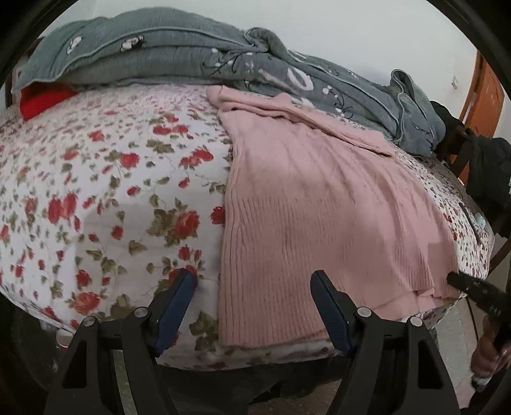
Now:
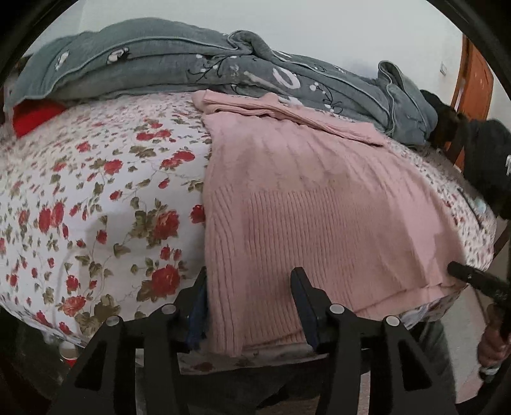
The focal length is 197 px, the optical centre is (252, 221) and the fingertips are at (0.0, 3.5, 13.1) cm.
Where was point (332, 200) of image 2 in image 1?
[344, 209]
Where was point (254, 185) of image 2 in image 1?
[273, 190]
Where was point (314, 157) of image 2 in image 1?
[329, 164]
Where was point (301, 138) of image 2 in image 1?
[315, 144]
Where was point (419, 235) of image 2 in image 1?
[421, 246]
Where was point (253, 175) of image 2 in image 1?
[272, 179]
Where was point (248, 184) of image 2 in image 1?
[268, 189]
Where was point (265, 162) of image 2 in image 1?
[285, 167]
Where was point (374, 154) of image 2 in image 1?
[383, 164]
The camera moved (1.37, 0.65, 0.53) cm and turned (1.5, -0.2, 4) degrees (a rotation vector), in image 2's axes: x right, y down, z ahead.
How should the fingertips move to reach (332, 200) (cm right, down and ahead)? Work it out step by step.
In image 1: (344, 209)
Lens distortion: too large to triangulate
Depth by eye ≈ 14.9 cm
Right of the camera ≈ 6.4 cm
Down from the camera ≈ -1.7 cm
Offset = (right, down, depth) - fingertips = (6.4, -1.7, 14.9) - (0.0, 3.5, 13.1) = (6.4, -5.2, 1.8) cm
Between the fingers? no
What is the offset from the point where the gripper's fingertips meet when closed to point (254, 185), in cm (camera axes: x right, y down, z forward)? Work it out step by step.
In image 1: (273, 190)
Lens distortion: small
Without the rotation = (273, 190) rotated by (-1.5, 0.2, -4) degrees = (272, 194)
Parallax in x = 272 - 254 = 18 px
Pixels from centre = 272 - 252 = 20 px
Depth = (focal length * move right - pixels from centre * move ahead) / parallax = (197 * 1.37 - 20 * 0.53) / 18 = (269.89 - 10.6) / 18 = 259.29 / 18 = 14.4 cm
Right of the camera = (x - centre x) * depth / focal length = (254 - 252) * 14.4 / 197 = 0.1 cm
Down from the camera = (y - centre y) * depth / focal length = (185 - 221) * 14.4 / 197 = -2.6 cm
Offset = (right, down, depth) - fingertips = (0.1, -2.6, 14.4) - (0.0, 3.5, 13.1) = (0.1, -6.1, 1.3) cm
Between the fingers? no
